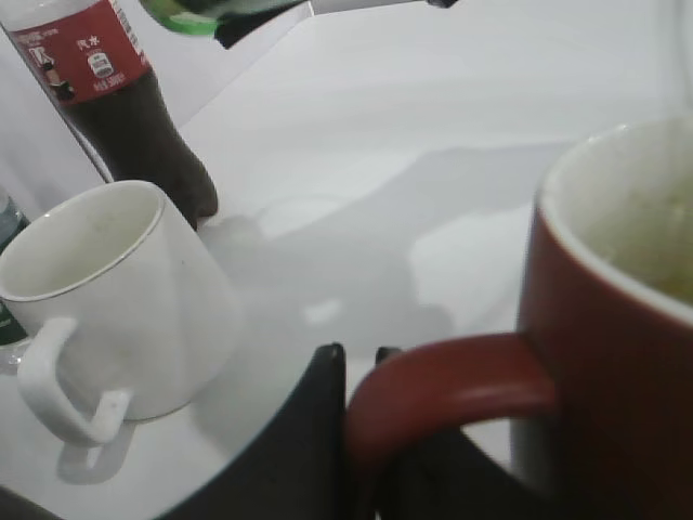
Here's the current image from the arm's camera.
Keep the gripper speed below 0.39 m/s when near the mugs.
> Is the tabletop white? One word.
Yes
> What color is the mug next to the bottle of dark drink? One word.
White
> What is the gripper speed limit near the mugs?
0.39 m/s
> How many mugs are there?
There are two mugs.
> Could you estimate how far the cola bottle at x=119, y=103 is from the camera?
About 32.8 cm from the camera.
